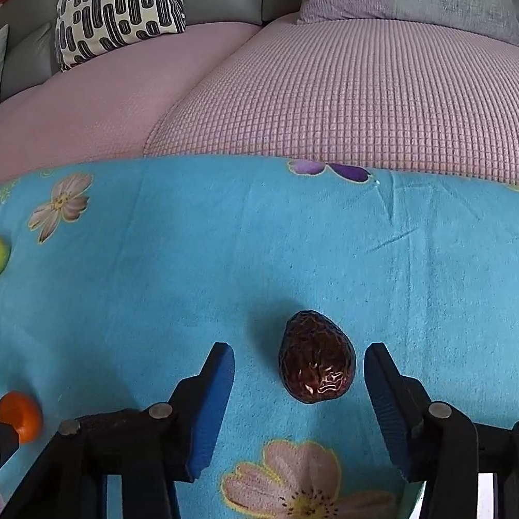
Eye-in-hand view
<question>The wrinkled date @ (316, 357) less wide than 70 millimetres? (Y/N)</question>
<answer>Y.</answer>
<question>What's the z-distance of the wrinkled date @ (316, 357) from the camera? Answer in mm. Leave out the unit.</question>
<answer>127</answer>
